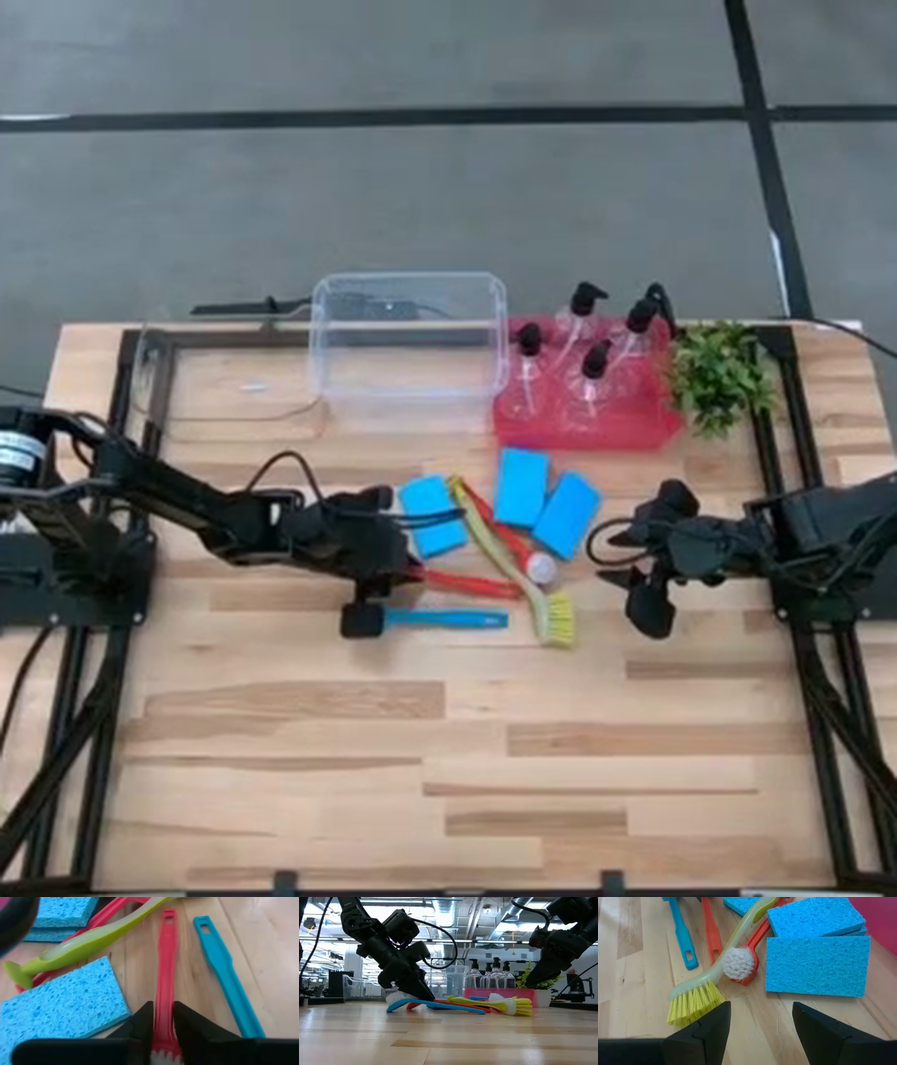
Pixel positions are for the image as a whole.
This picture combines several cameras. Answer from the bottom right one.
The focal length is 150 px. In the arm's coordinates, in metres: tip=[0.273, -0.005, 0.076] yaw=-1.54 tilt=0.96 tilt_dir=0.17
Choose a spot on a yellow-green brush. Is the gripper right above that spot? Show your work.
Yellow-green brush: pixel (715, 981)
Going straight down, the gripper lands at: (770, 1036)
Gap right in the picture ~ -0.059 m
Gap up in the picture ~ 0.056 m
Picture right, in the arm's axes = (cos(yaw), sin(yaw)) = (cos(-1.54), sin(-1.54)) = (0.031, -1.000)
Picture up, in the arm's axes = (-sin(yaw), cos(yaw)) = (1.000, 0.031)
Move = gap right * picture right + gap up * picture up = -0.059 * (0.031, -1.000) + 0.056 * (1.000, 0.031) = (0.054, 0.061) m
New position = tip + move = (0.273, -0.005) + (0.054, 0.061) = (0.327, 0.056) m
Length of the move = sqrt(0.054**2 + 0.061**2) = 0.081 m
Lined up (within 0.02 m)? 0.081 >= 0.02, so no
